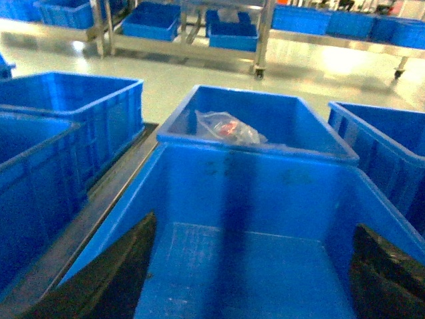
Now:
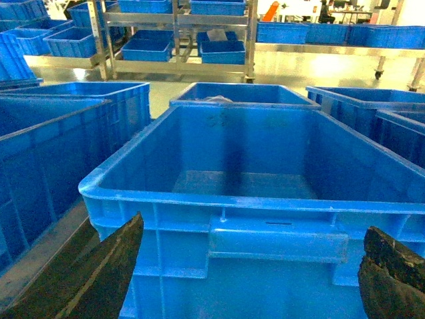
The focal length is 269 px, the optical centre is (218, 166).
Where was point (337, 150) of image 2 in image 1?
hidden
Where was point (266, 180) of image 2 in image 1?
[276, 248]
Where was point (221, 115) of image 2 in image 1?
[225, 161]
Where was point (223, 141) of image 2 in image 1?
[224, 193]
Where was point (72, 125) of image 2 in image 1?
[5, 182]
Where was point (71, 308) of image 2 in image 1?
on the gripper
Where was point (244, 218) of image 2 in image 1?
out of view
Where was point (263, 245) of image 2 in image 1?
out of view
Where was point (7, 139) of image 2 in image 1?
out of view
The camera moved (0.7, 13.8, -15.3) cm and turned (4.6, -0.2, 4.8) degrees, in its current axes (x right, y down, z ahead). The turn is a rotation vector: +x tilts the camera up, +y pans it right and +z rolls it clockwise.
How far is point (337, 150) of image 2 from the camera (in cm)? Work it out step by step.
In image 1: hidden, so can't triangulate
Estimated depth ≈ 44.9 cm
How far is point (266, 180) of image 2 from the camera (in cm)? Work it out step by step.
In image 1: (276, 248)
Lens distortion: small
Without the rotation = (276, 248) rotated by (-4.6, 0.2, -4.8) degrees = (286, 267)
Shift in y = 267 − 180 = 87 px
Pixels from centre = 267 − 166 = 101 px
Depth = (focal length × move down − pixels from centre × move ahead) ÷ shift = (269 × 13.8 − 101 × (-15.3)) ÷ 87 = (3712.2 − (-1545.3)) ÷ 87 = 5257.5 ÷ 87 = 60.4 cm
